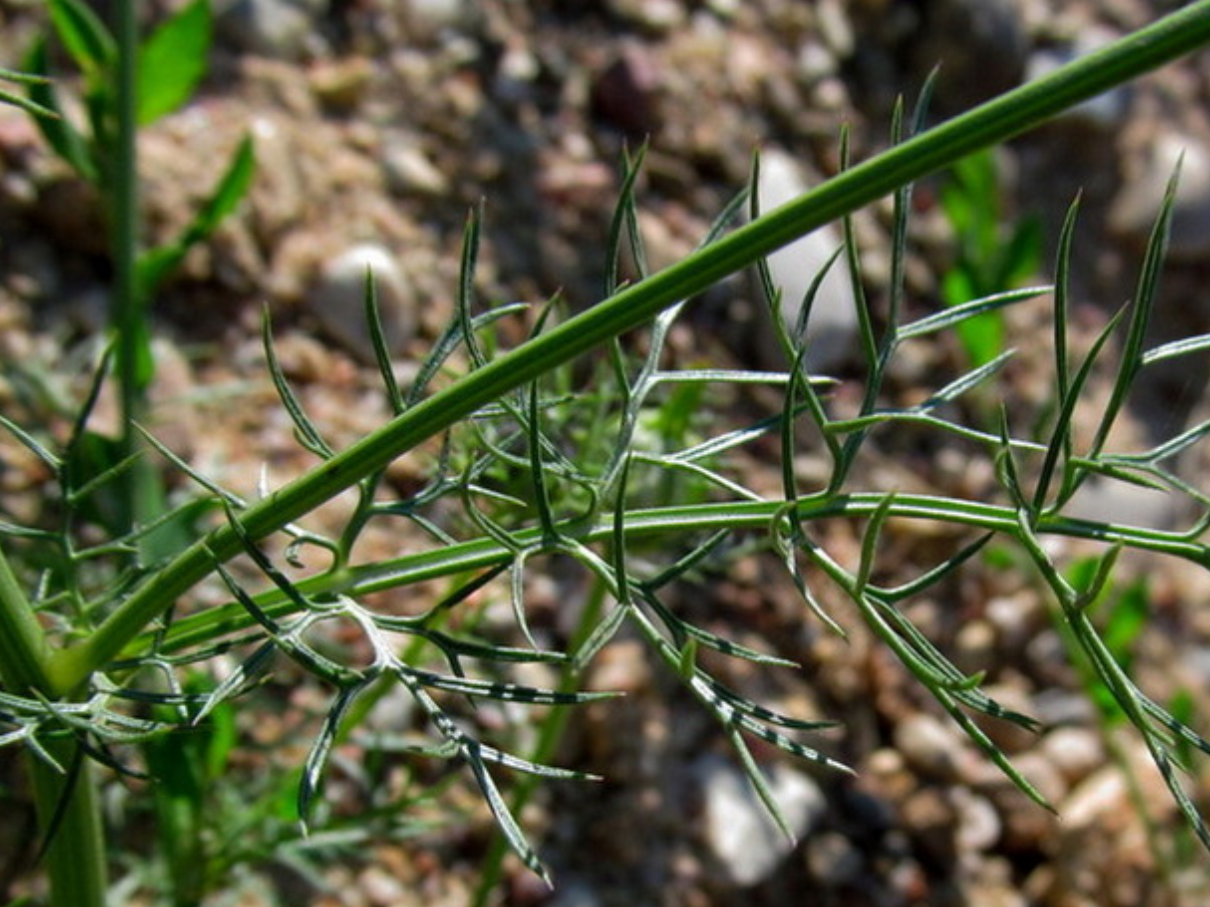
Would the broad green leaf at 198,222 be more than 0.3 metres from the camera in this shot?
Answer:
no
From the camera's viewpoint, is pixel 752,132 closer in than pixel 224,329?
Answer:
no
dist pixel 371,232 to the broad green leaf at 198,222? Give it in m. Tell me briefly.
Answer:
Close to 0.029 metres.
From where this photo was taken, how far away is pixel 415,50? Give it in m. Tell me briefly.
Answer:
Close to 0.239 metres.
Give me the range from the camera to pixel 371,232. Give it in m. Tell me briefly.
Answer:
Estimated at 0.226 metres.
